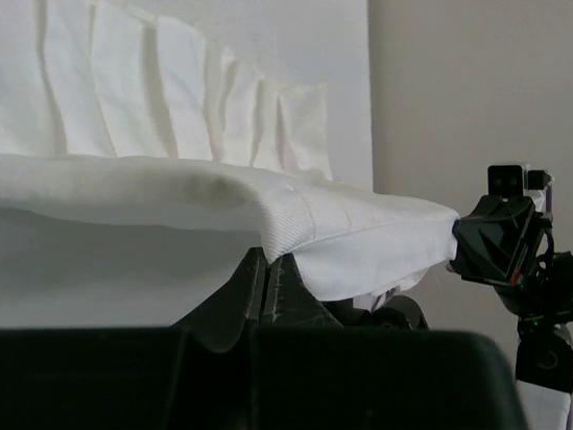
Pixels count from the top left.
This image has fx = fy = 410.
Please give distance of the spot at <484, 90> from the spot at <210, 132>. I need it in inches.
23.5 inches.
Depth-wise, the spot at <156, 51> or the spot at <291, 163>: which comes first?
The spot at <156, 51>.
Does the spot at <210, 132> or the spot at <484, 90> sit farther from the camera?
The spot at <484, 90>.
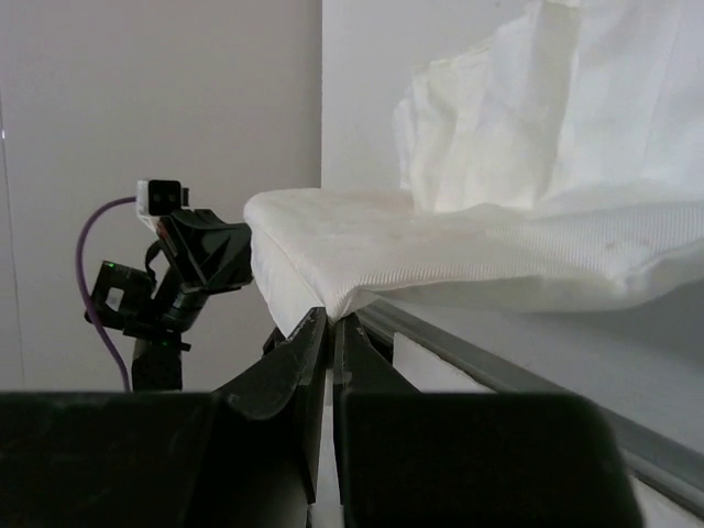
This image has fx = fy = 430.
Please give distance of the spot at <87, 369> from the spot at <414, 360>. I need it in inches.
25.7 inches.
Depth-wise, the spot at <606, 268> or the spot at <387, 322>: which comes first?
The spot at <606, 268>.
